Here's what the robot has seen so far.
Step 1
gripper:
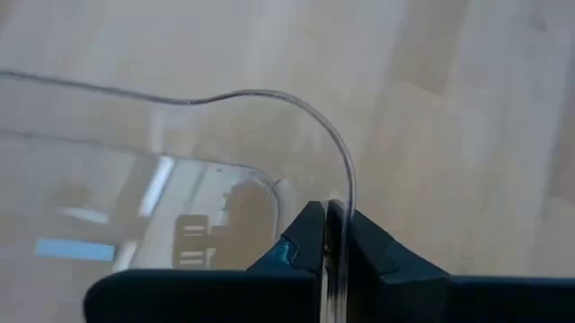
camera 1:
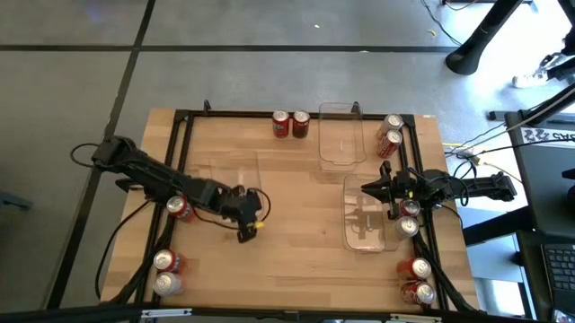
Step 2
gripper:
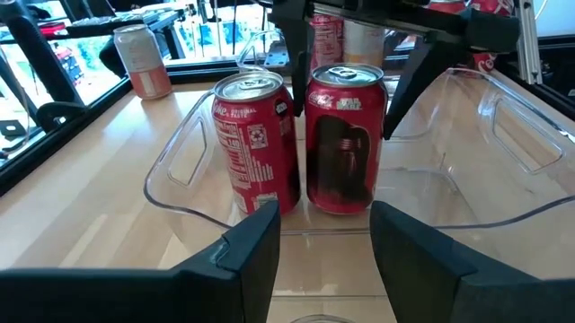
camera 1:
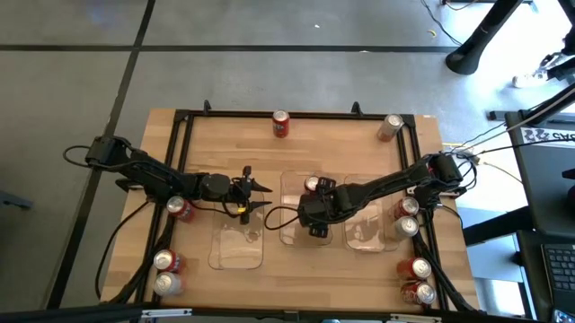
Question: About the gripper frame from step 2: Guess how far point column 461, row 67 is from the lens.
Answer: Roughly 502 mm.

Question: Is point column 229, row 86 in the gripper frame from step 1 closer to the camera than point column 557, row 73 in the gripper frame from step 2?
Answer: Yes.

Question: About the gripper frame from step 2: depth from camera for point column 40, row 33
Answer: Roughly 1658 mm.

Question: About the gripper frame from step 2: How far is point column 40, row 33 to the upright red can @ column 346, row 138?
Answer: Roughly 2195 mm.

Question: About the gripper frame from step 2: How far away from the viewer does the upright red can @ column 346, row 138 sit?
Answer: Roughly 215 mm.

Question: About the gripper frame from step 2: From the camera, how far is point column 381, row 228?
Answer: Roughly 91 mm.

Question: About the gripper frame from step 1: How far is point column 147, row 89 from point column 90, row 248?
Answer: Roughly 97 mm.

